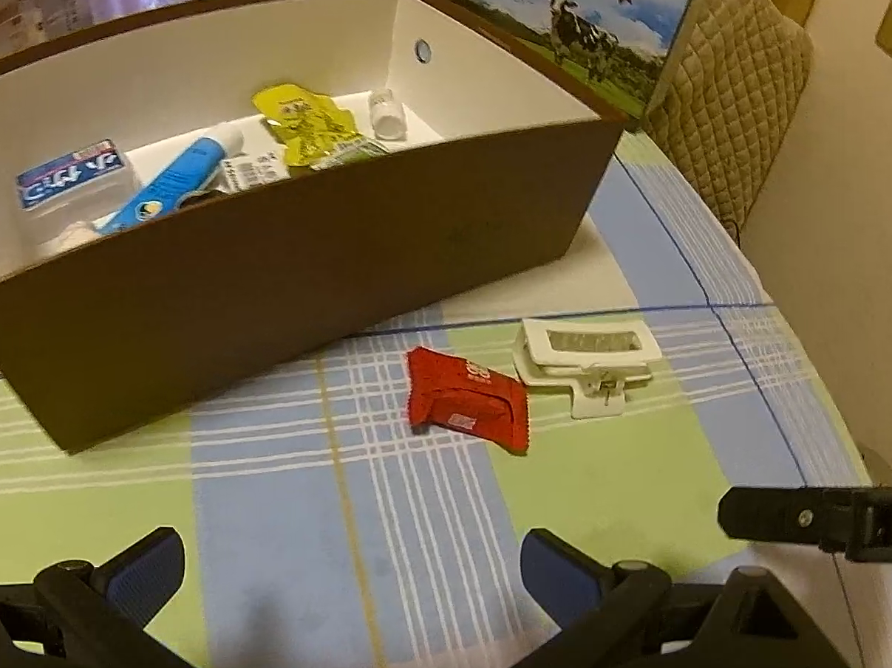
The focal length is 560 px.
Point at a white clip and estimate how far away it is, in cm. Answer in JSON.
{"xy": [585, 360], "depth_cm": 27.2}
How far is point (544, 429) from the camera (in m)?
0.280
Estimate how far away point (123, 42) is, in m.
0.279
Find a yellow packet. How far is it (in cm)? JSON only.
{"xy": [304, 119], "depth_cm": 36.5}
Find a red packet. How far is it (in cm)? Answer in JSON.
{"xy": [466, 400], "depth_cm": 26.0}
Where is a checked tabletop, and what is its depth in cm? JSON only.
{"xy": [20, 479], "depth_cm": 23.5}
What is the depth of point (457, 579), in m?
0.237
